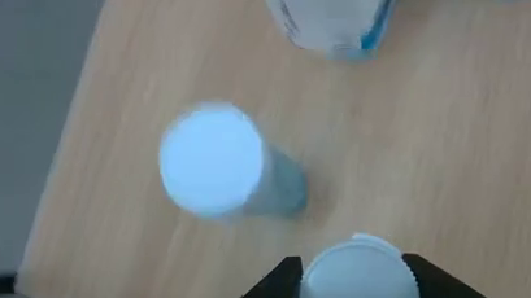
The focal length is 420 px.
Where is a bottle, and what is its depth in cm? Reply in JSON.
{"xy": [329, 0], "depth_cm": 12.1}
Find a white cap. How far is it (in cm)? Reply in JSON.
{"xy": [358, 289], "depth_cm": 8.5}
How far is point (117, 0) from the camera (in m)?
0.172
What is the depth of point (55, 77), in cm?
128.2
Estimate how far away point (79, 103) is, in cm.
17.2
